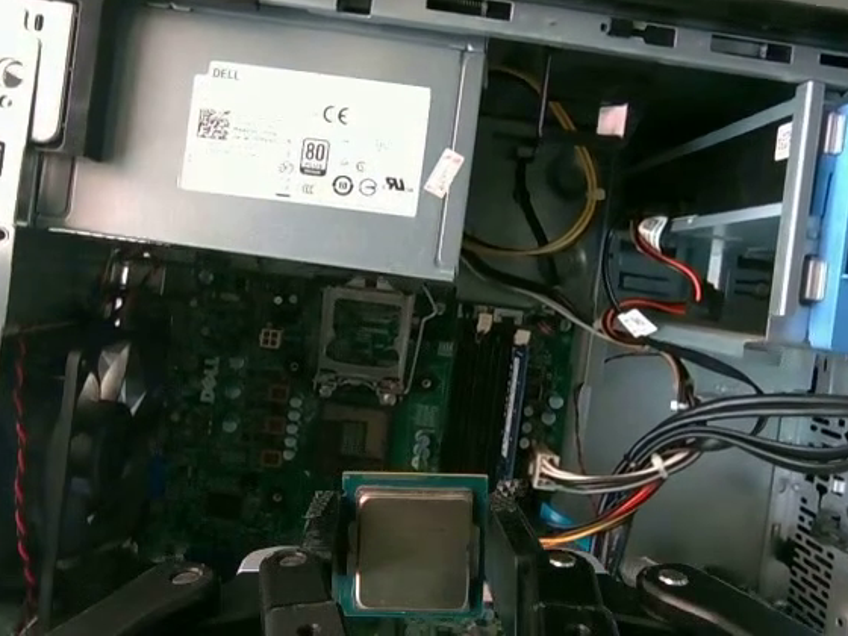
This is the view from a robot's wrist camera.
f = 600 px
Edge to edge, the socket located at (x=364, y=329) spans 2.0 inches.
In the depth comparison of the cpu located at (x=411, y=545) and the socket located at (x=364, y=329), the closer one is the cpu.
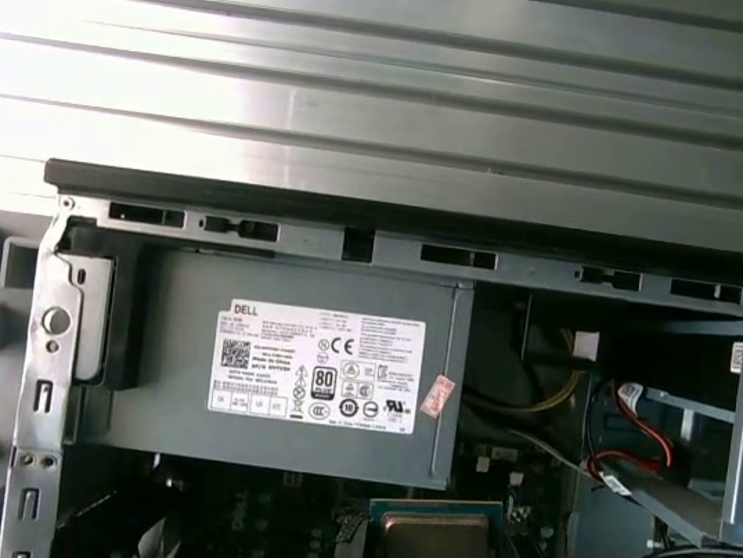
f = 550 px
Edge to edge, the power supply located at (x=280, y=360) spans 3.0 inches.
